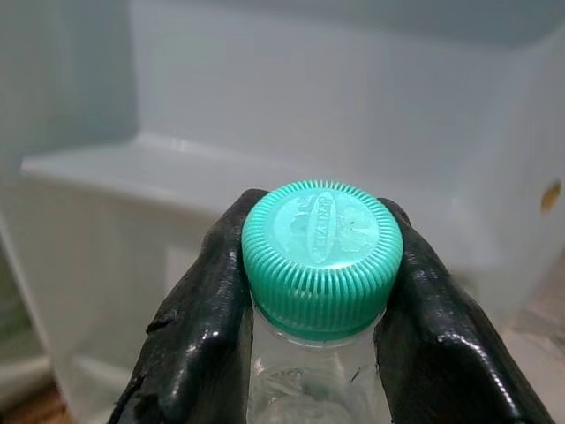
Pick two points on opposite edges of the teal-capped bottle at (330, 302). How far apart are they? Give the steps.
Real size ≈ 2.5 cm
Edges: (254, 302), (386, 302)
Size in pixels = 386 − 254 = 132 px
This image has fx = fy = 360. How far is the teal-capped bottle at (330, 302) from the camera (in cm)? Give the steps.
Depth = focal length × real size ÷ size in pixels = 360 × 2.5 ÷ 132 = 6.8 cm
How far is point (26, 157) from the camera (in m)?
0.25
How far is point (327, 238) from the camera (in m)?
0.07
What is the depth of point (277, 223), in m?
0.07
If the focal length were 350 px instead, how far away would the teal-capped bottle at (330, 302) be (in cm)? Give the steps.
Depth = focal length × real size ÷ size in pixels = 350 × 2.5 ÷ 132 = 6.6 cm
